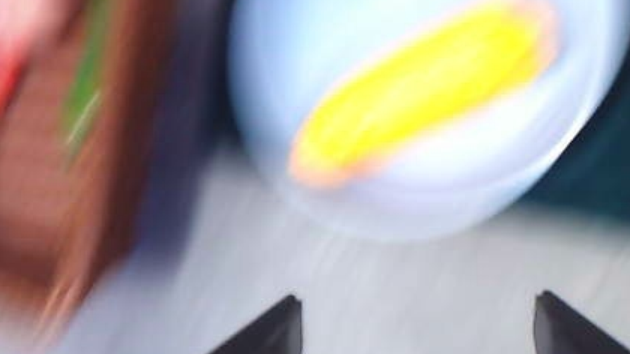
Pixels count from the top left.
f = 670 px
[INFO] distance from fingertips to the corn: 17.0 cm.
